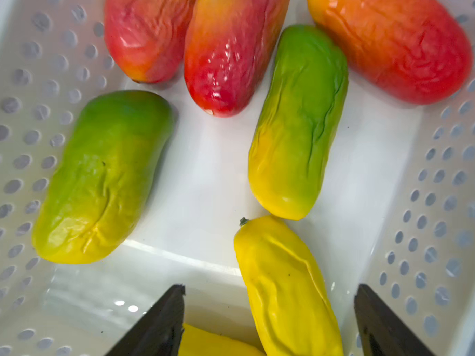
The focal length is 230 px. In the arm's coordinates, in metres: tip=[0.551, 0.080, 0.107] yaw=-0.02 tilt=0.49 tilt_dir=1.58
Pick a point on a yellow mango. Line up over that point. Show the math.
Yellow mango: pixel (289, 295)
Spot straight below the gripper: (272, 251)
Gap right in the image: about 0.012 m
Gap up in the image: about -0.026 m
Image right, in the arm's axes = (cos(yaw), sin(yaw)) = (cos(-0.02), sin(-0.02)) = (1.000, -0.020)
Image up, in the arm's axes = (-sin(yaw), cos(yaw)) = (0.020, 1.000)
Move = gap right * image right + gap up * image up = 0.012 * (1.000, -0.020) + (-0.026) * (0.020, 1.000) = (0.011, -0.026) m
Target = tip + move = (0.551, 0.080) + (0.011, -0.026) = (0.562, 0.054) m
Length of the move = sqrt(0.011^2 + (-0.026)^2) = 0.028 m
Lined up already (within 0.02 m)? 0.028 >= 0.02, so no
